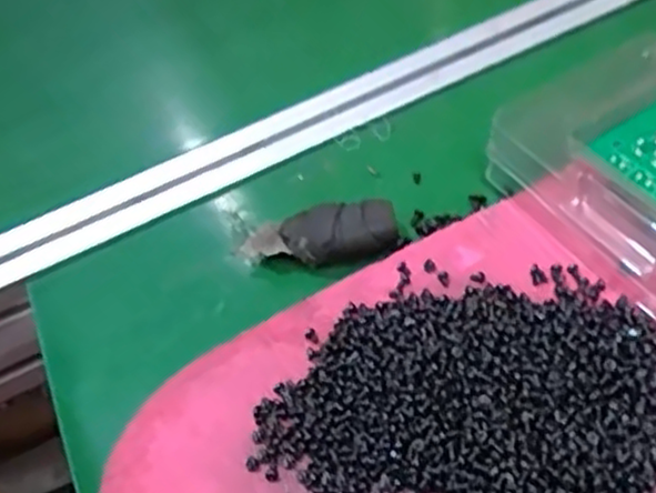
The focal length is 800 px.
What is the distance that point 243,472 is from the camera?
309 millimetres

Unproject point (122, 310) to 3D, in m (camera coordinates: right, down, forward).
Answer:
(-0.100, 0.031, 0.390)

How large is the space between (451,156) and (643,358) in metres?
0.156

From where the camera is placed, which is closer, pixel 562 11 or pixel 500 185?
pixel 500 185

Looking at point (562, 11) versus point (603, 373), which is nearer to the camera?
point (603, 373)

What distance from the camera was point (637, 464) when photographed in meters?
0.282

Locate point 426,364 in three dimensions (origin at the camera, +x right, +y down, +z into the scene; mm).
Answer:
(38, 45, 307)

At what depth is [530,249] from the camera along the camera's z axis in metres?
0.352

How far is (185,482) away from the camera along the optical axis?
0.313 meters

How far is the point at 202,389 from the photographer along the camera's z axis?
0.340 meters

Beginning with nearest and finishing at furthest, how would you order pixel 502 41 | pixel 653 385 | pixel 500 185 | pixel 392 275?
pixel 653 385 → pixel 392 275 → pixel 500 185 → pixel 502 41

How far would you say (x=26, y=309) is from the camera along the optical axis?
0.435 meters

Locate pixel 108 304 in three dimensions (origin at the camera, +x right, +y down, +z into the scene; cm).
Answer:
(-10.9, 2.9, 39.4)

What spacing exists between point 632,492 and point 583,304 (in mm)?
80

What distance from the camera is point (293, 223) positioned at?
385 mm

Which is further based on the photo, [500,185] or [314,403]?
[500,185]

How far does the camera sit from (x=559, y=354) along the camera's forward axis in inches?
11.94

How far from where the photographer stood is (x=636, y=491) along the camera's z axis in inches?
10.87

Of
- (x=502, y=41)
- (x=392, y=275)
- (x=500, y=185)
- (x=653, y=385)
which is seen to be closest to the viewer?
(x=653, y=385)

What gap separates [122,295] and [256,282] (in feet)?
0.220

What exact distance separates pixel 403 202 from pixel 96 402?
0.576ft

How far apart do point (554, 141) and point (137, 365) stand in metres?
0.223

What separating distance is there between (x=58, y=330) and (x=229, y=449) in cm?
12.4
